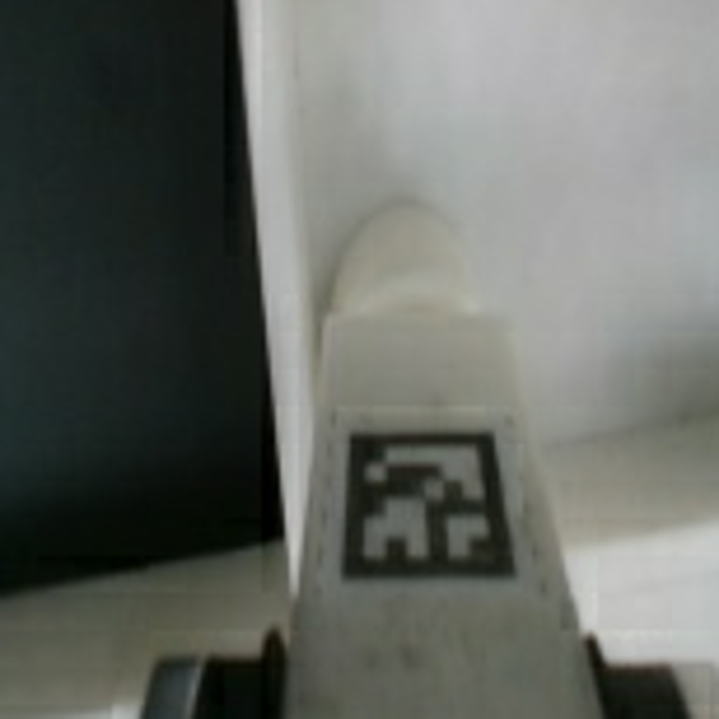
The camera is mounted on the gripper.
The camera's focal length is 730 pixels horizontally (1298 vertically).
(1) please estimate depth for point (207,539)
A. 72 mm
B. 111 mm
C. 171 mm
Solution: C
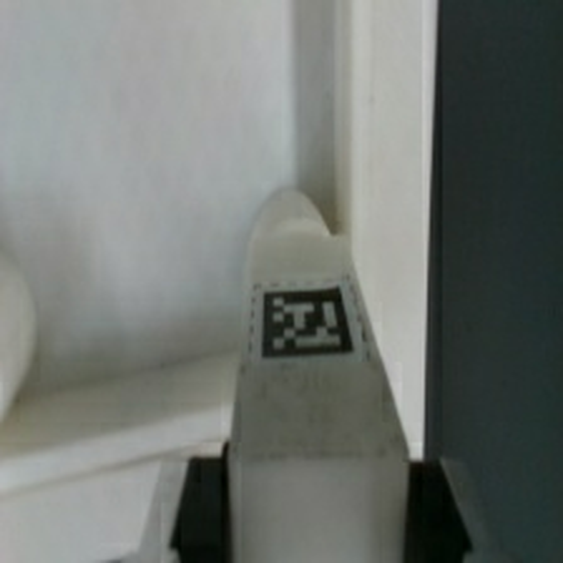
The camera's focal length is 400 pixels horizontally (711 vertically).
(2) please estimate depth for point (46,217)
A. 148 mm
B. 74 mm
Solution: A
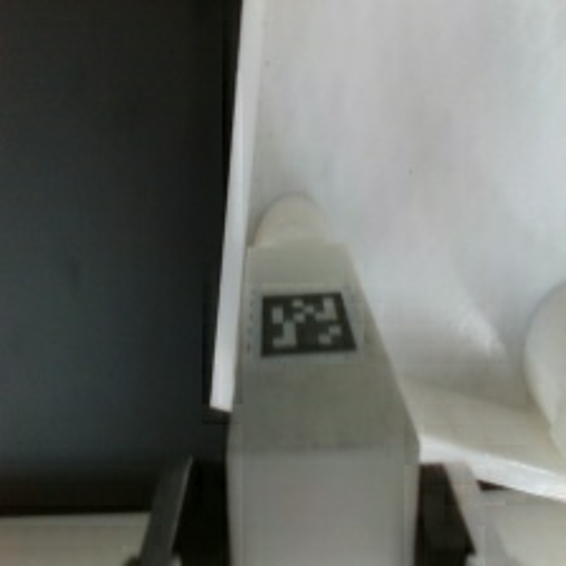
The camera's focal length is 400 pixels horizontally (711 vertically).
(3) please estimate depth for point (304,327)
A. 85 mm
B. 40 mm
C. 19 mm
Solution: A
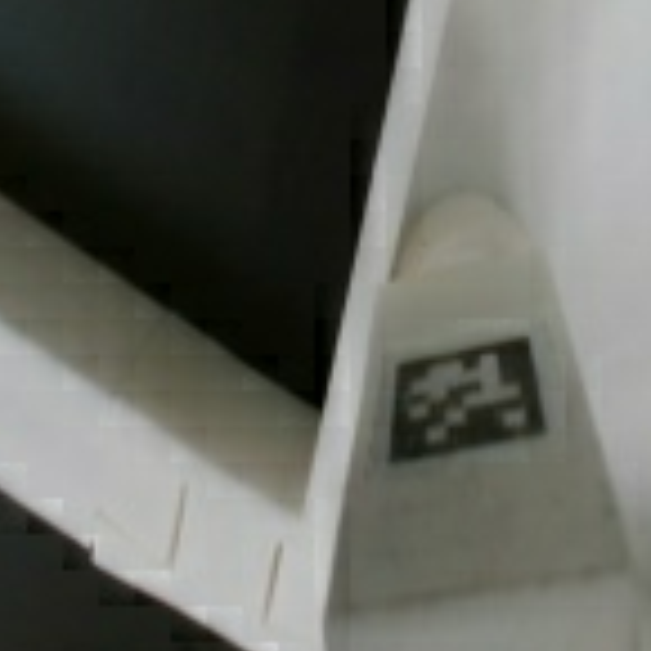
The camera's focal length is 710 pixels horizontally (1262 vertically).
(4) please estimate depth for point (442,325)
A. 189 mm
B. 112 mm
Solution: B
